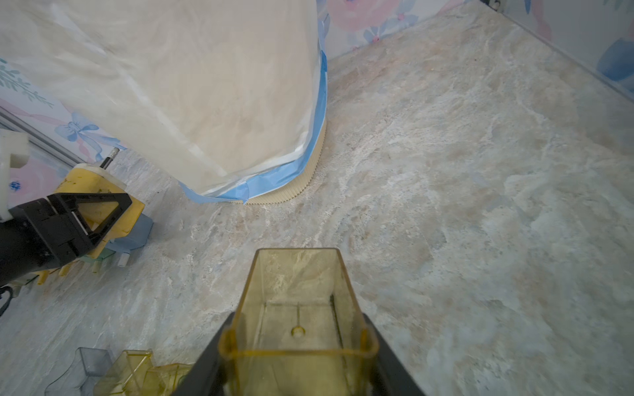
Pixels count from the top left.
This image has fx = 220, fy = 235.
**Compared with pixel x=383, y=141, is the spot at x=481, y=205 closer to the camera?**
Yes.

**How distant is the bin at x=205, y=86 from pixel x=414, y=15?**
Around 51.0 centimetres.

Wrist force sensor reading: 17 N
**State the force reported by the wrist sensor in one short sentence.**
The wrist sensor reports a force of 17 N.

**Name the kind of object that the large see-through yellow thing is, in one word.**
Container

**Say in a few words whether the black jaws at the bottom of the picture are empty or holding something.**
Holding something

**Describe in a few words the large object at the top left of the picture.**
White bag-like cover with blue edge

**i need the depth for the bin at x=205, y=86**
Around 17.2 centimetres.

